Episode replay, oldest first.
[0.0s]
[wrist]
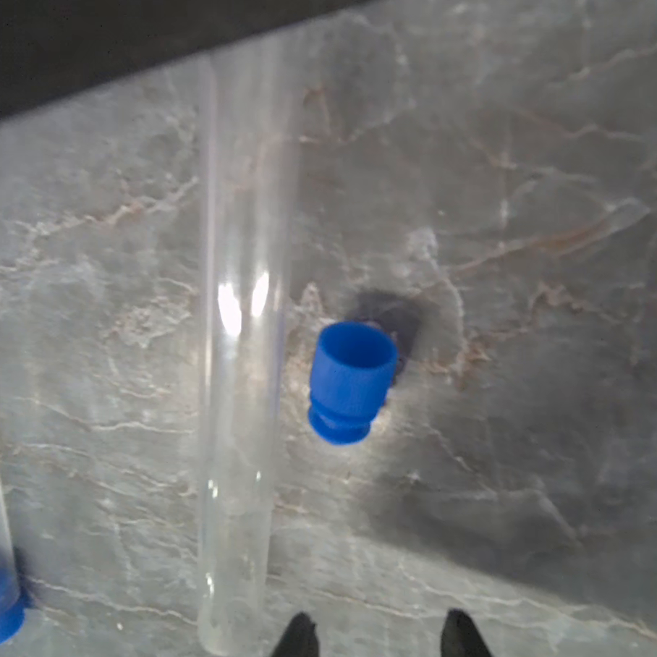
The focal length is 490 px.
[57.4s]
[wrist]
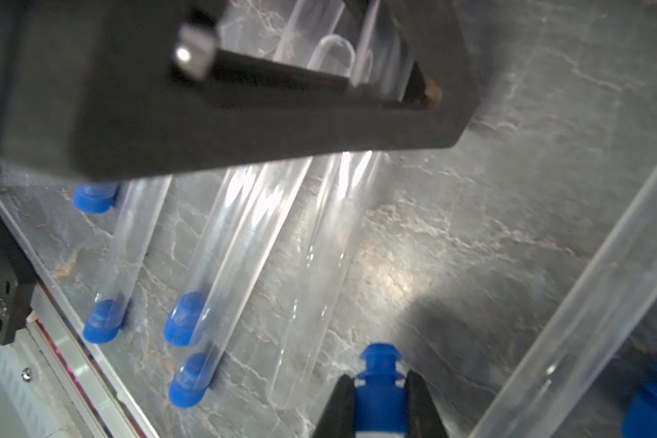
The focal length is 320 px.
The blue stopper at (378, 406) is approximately 1.3cm in width.
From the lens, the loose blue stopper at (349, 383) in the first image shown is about 8.5cm away.
